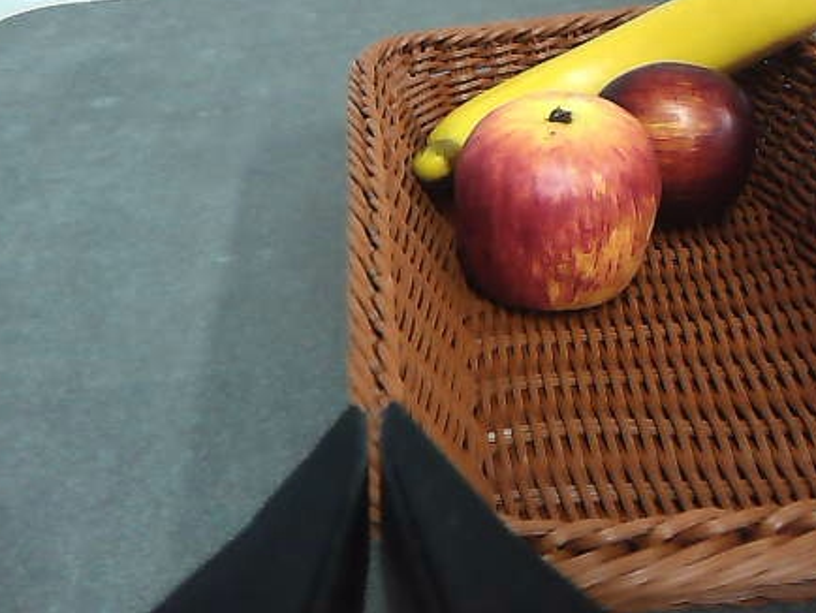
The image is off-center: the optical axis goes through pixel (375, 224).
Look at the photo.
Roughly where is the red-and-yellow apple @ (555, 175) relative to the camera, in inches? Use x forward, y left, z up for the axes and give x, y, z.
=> (10.5, -2.2, 0.6)
